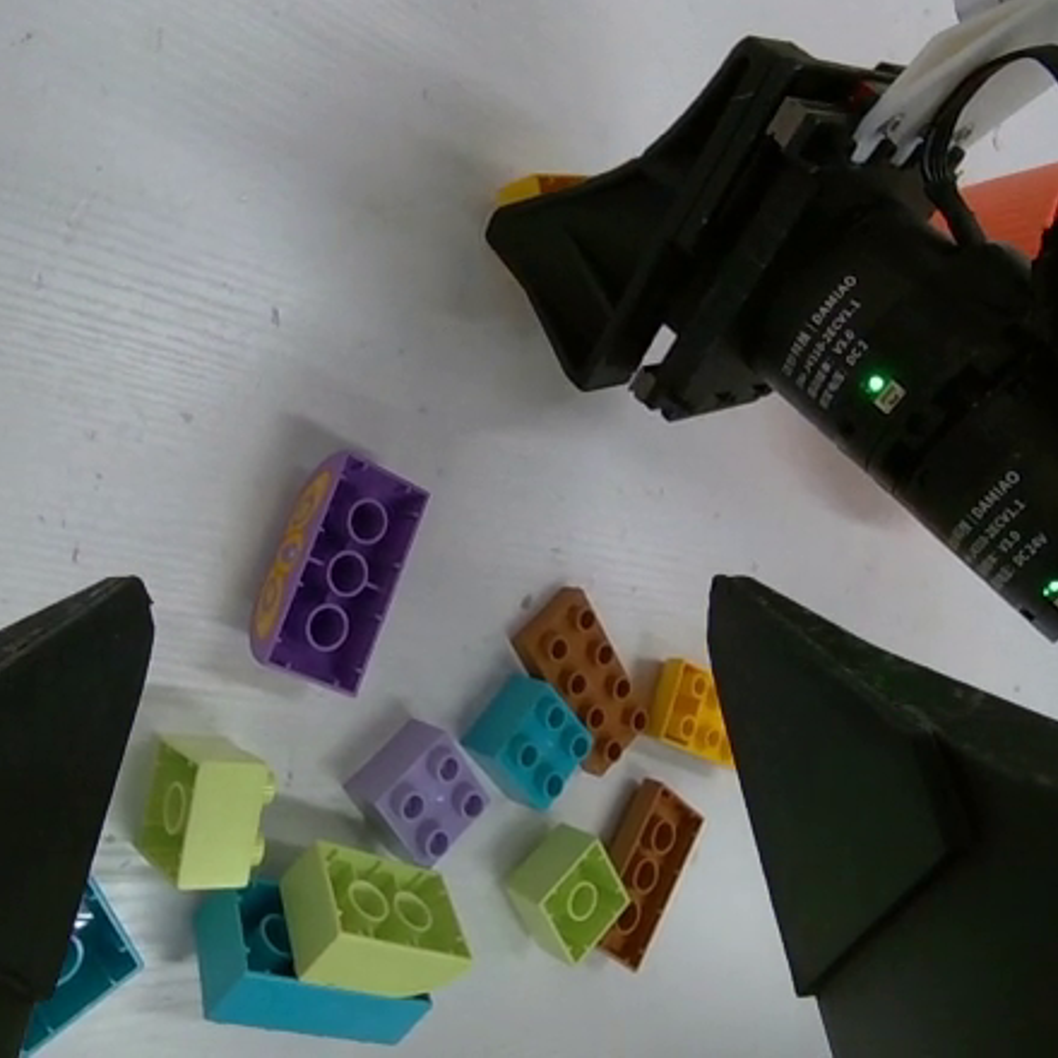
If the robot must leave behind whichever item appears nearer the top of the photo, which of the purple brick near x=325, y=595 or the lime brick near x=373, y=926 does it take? the lime brick
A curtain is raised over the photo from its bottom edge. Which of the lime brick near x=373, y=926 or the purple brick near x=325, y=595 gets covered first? the lime brick
